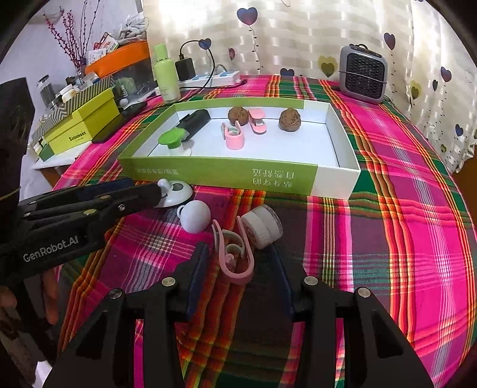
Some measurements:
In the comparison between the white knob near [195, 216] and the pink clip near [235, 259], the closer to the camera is the pink clip.
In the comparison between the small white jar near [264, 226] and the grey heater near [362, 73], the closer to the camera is the small white jar.
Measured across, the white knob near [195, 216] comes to 1 inch.
